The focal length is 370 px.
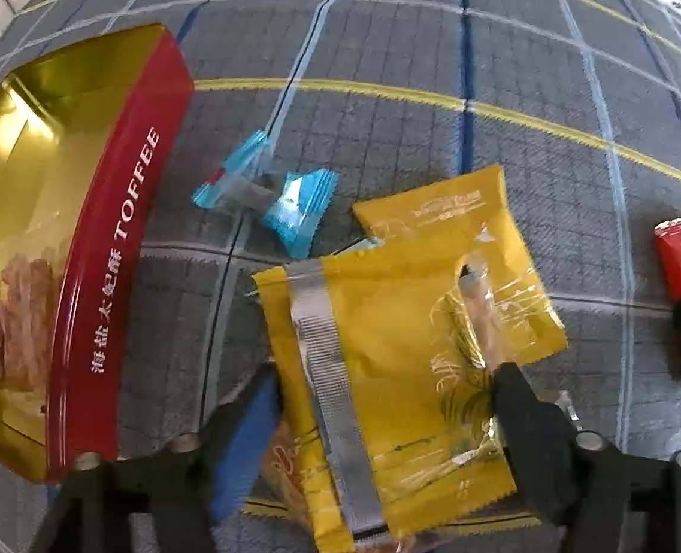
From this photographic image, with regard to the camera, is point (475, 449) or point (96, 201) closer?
point (475, 449)

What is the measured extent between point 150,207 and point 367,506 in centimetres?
16.9

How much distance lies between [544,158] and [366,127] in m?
0.102

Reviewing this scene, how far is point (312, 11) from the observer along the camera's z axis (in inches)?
8.51

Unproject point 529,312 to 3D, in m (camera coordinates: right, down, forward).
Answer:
(0.082, 0.016, 0.145)

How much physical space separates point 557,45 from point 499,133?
0.128 meters

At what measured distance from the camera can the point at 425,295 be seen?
0.352 feet

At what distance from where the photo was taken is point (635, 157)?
0.590 ft

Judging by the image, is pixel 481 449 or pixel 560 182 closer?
pixel 481 449

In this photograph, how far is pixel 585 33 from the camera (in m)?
0.215

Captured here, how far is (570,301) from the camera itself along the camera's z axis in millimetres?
156

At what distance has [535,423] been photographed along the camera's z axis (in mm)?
73

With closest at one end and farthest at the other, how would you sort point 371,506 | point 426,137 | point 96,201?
point 371,506
point 96,201
point 426,137

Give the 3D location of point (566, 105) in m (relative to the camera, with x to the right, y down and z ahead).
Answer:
(0.145, -0.114, 0.190)

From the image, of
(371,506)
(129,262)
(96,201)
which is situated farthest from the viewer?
(129,262)

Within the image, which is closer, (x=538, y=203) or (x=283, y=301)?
(x=283, y=301)

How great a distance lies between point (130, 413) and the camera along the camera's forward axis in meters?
0.148

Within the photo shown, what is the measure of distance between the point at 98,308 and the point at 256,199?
86 mm

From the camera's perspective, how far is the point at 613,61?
0.207 metres

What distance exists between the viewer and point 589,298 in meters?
0.156

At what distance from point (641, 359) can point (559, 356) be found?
0.058m

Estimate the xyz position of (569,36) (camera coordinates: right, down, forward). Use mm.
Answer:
(182, -202, 213)

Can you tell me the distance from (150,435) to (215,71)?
0.690 feet
